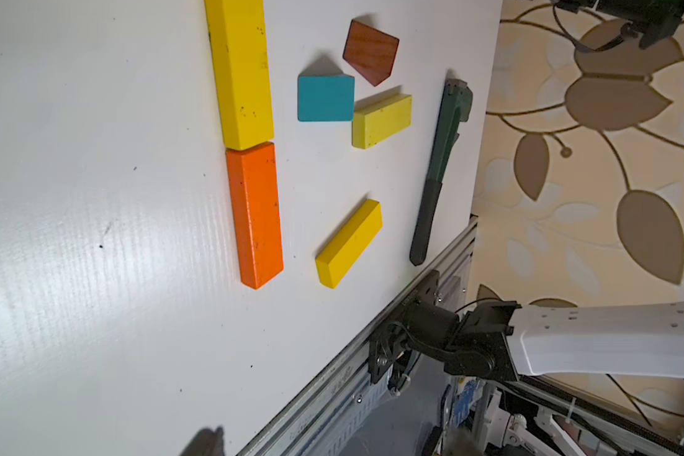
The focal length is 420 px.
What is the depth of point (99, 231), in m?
0.196
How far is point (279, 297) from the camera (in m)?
0.325
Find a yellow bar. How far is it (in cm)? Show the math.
Pixel: (233, 0)
Edges: (212, 57), (266, 50)
Size in pixels = sqrt((266 - 212)^2 + (57 - 50)^2) = 54 px
Real size: about 3.0 cm
Distance = focal length * real size / size in pixels = 420 * 3.0 / 54 = 23.3 cm
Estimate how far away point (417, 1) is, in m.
0.404
